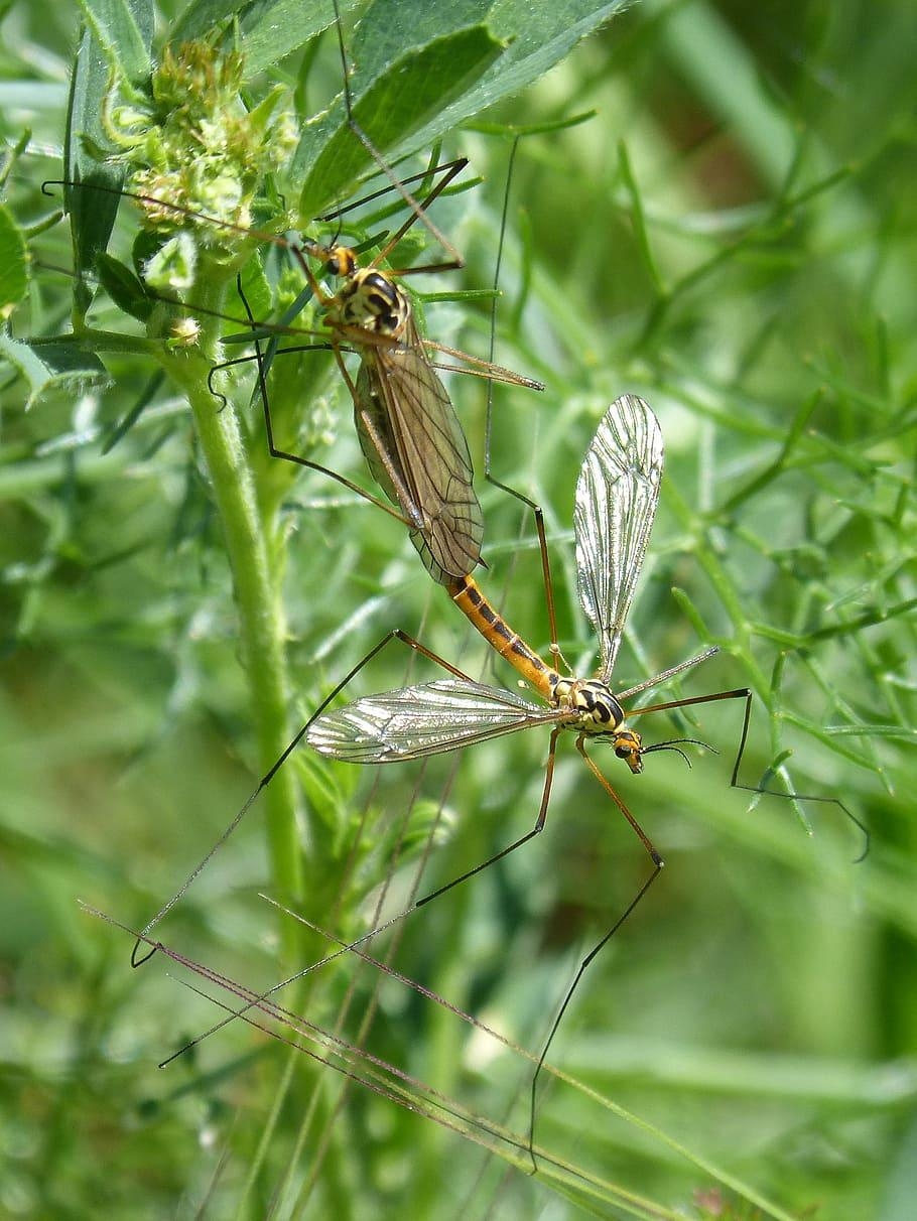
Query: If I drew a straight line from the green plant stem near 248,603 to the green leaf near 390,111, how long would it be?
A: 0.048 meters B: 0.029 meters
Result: B
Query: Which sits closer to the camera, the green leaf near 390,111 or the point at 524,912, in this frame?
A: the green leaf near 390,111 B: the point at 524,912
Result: A
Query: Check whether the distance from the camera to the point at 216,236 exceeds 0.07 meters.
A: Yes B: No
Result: A
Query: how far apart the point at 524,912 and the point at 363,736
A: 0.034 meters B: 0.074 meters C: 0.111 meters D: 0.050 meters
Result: D
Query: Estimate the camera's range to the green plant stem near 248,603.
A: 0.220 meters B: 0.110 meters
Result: B
